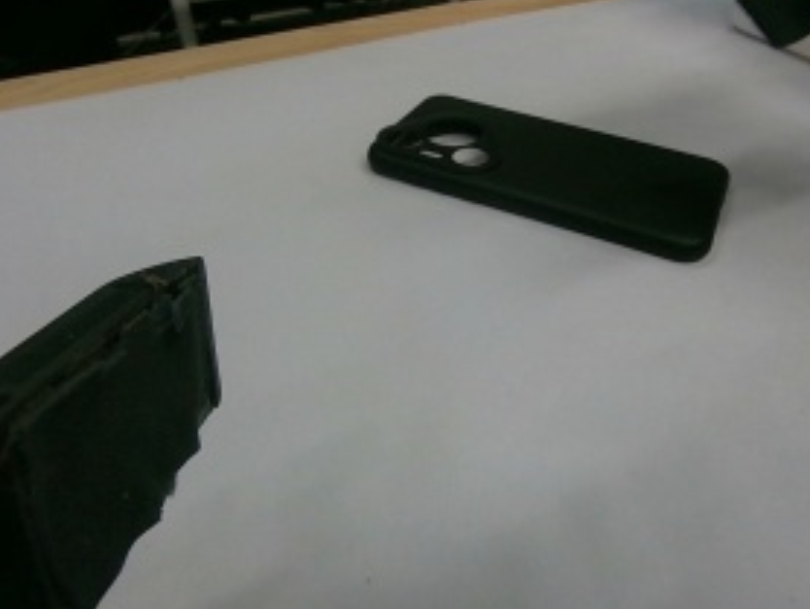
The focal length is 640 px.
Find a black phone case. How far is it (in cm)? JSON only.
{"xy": [613, 187], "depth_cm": 28.7}
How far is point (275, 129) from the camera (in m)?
0.34
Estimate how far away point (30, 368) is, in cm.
6.1
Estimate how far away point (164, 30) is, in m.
1.65
